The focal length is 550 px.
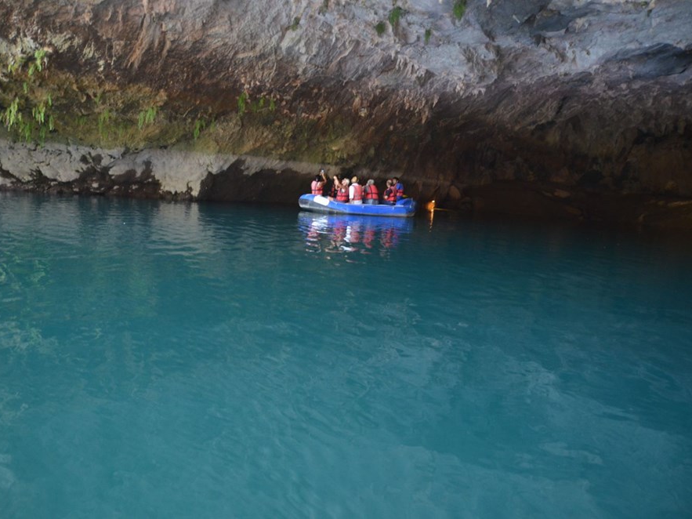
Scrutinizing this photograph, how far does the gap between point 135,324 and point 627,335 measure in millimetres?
4959

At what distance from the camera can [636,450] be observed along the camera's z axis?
338 cm

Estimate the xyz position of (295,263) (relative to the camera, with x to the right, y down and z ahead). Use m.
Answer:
(-0.78, 0.07, 8.50)

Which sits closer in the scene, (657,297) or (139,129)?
(657,297)

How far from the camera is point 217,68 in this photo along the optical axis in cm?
1477

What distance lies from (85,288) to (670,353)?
6.05 meters

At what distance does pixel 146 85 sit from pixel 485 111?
10.7m

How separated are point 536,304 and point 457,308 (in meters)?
1.22

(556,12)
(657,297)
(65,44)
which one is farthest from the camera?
(65,44)

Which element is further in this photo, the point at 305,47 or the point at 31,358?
the point at 305,47

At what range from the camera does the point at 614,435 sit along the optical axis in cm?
355

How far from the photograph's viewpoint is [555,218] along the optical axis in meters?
24.2

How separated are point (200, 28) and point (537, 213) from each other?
17.2 m

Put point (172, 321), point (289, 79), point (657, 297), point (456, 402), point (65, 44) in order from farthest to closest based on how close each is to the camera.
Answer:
point (289, 79) > point (65, 44) > point (657, 297) > point (172, 321) > point (456, 402)

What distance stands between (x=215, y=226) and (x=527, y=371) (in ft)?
30.3

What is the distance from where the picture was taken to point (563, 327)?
6.00 m

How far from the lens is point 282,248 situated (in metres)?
9.90

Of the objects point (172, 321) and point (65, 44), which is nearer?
point (172, 321)

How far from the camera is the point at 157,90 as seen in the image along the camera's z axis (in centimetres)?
1556

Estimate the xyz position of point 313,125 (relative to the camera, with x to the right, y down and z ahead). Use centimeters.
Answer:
(-108, -450, 1842)

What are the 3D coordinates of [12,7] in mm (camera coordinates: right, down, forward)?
(-6998, -5281, 11417)

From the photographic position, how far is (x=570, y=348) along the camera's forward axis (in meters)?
5.25

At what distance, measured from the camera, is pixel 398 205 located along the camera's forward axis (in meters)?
18.5
